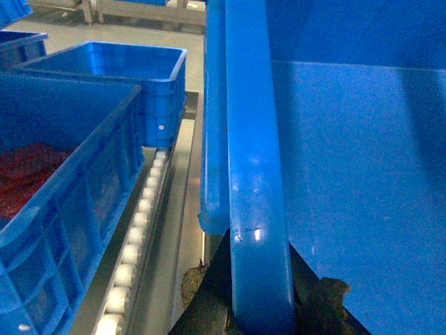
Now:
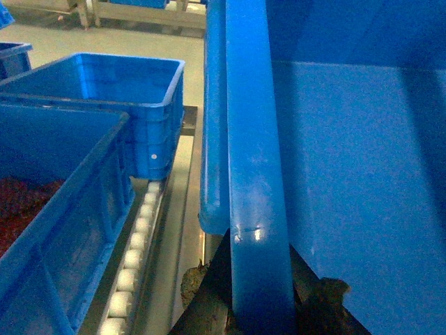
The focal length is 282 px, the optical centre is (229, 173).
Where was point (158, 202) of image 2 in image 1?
[165, 168]
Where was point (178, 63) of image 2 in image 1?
[180, 51]
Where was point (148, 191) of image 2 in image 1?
[156, 158]
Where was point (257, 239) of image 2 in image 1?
moved
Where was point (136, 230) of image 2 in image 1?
[146, 187]
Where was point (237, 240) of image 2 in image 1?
on the gripper
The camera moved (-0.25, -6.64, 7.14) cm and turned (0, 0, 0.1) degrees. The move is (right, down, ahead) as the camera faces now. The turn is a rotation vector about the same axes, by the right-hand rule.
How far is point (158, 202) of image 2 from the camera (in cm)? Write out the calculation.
Same point in image 1: (165, 168)
Lens distortion: small
Corrected for the turn = (165, 168) rotated by (0, 0, -0.1) degrees = (165, 168)
Disparity in y = 168 - 202 = -34 px
Pixels from centre = 168 - 173 = -5 px
Depth = (focal length × move down - pixels from centre × move ahead) / disparity = (282 × (-6.64) - (-5) × 7.14) / (-34) = (-1872.48 - (-35.7)) / (-34) = -1836.78 / (-34) = 54.0 cm
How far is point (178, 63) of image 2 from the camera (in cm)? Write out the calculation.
Same point in image 1: (180, 51)
Lens distortion: small
Corrected for the turn = (180, 51) rotated by (0, 0, -0.1) degrees = (180, 51)
Disparity in y = 51 - 63 = -12 px
Pixels from centre = 51 - 173 = -122 px
Depth = (focal length × move down - pixels from centre × move ahead) / disparity = (282 × (-6.64) - (-122) × 7.14) / (-12) = (-1872.48 - (-871.08)) / (-12) = -1001.4 / (-12) = 83.5 cm
